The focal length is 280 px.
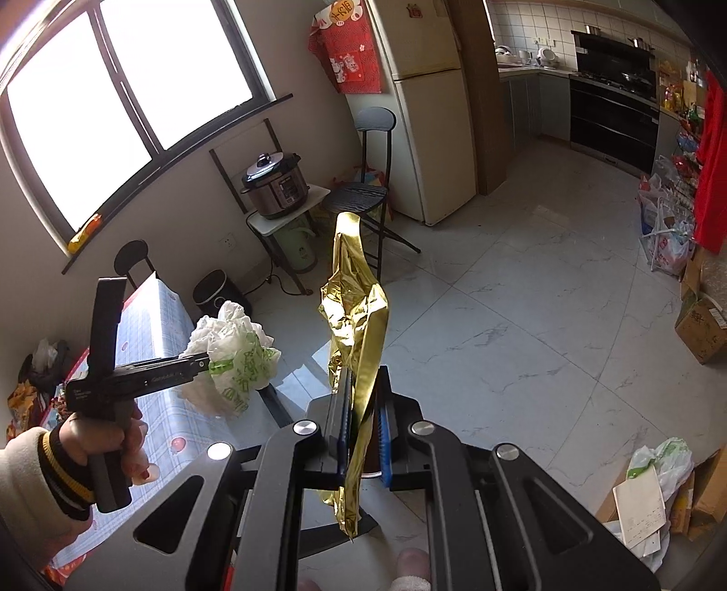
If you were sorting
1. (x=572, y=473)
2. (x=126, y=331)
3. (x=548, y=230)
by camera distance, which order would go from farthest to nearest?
(x=548, y=230)
(x=572, y=473)
(x=126, y=331)

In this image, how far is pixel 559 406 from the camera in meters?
0.767

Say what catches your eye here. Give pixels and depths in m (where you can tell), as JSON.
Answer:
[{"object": "thin gold wrapper", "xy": [359, 318]}, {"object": "bag", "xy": [236, 355], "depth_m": 0.241}]

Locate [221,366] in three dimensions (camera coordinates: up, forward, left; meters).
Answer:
(-0.061, 0.238, 0.134)

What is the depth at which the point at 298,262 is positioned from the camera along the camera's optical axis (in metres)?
1.525

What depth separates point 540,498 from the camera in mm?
44

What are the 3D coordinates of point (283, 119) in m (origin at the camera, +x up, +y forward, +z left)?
(1.005, 1.258, 0.434)

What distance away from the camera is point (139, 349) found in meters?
0.440

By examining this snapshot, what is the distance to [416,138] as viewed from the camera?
1.130m

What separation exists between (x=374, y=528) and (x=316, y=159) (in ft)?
5.978

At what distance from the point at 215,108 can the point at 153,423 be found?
1.580 meters

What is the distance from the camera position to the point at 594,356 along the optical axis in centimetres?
81.6

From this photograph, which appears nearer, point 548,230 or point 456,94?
point 456,94

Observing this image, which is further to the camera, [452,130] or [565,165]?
[565,165]

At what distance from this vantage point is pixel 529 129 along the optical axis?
1939mm

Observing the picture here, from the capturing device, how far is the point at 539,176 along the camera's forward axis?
1.639 metres

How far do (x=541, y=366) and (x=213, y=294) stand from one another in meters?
1.513

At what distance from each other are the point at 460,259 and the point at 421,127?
2.226 feet
